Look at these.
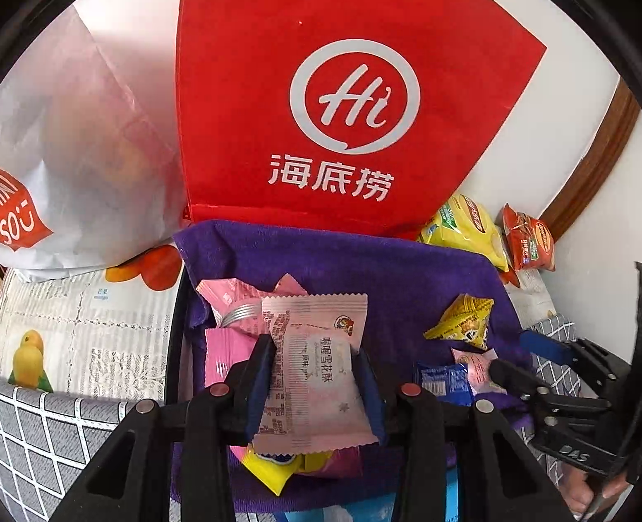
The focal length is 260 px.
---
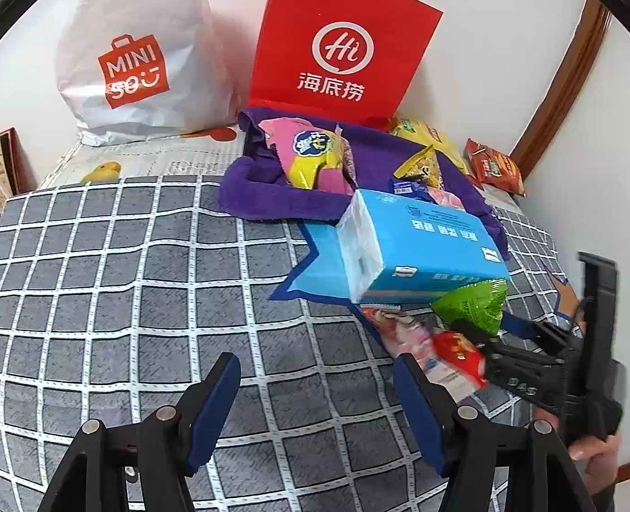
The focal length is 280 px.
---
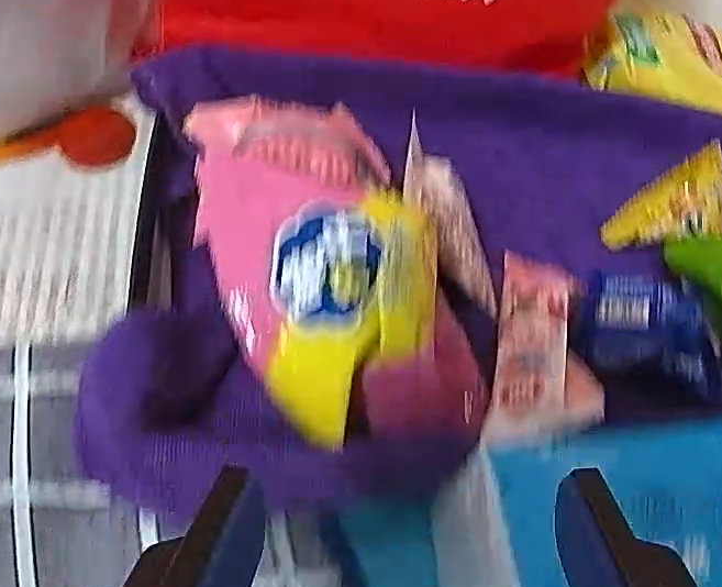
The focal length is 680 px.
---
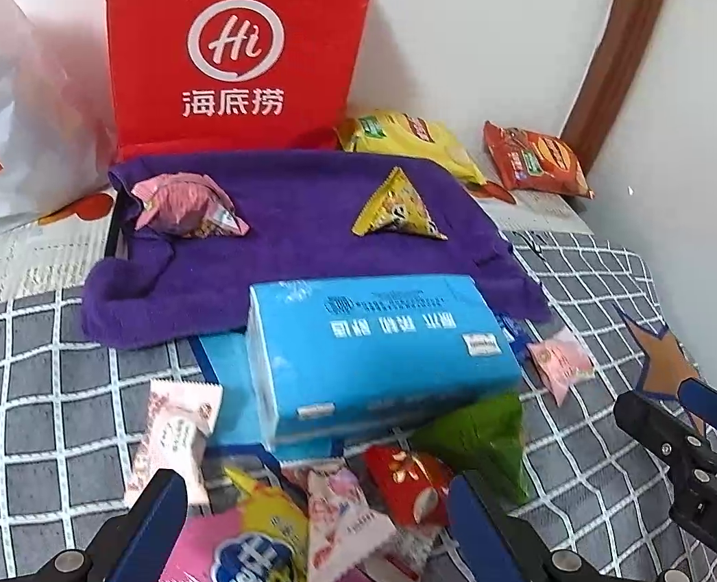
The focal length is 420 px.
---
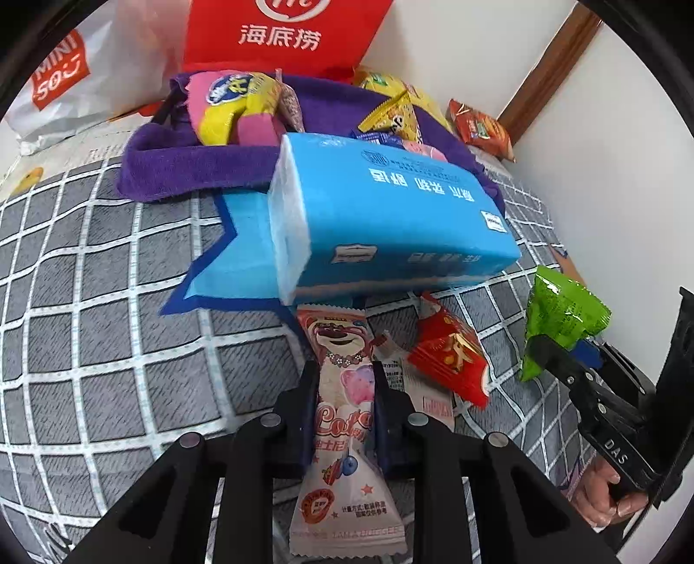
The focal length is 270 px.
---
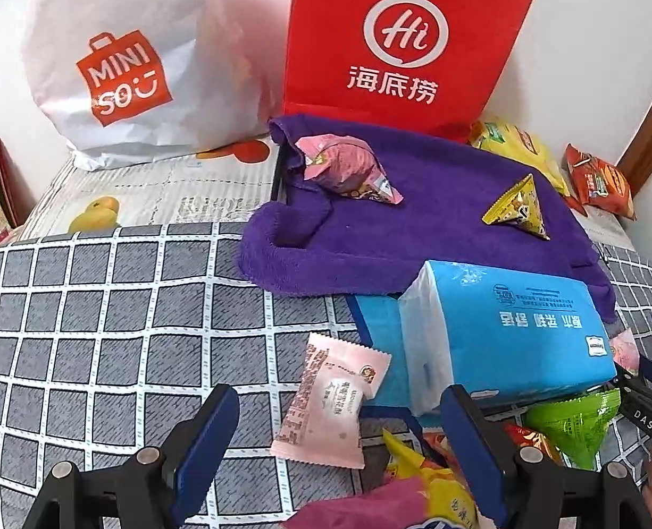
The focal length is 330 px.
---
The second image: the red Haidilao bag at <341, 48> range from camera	30.7 cm
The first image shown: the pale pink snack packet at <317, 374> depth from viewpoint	9.9 cm
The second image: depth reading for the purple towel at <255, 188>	23.2 cm
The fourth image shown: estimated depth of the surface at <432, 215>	43.9 cm
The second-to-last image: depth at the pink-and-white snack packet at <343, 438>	8.7 cm
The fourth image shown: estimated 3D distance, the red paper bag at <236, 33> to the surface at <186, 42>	4.4 cm
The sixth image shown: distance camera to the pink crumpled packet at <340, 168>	26.0 cm
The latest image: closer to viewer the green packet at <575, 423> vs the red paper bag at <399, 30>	The green packet
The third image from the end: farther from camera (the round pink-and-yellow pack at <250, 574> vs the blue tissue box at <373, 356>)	The blue tissue box
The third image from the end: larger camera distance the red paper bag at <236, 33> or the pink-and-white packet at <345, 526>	The red paper bag
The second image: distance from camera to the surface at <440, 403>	7.2 cm
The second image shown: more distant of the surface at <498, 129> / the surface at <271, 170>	The surface at <498, 129>
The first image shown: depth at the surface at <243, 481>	10.4 cm
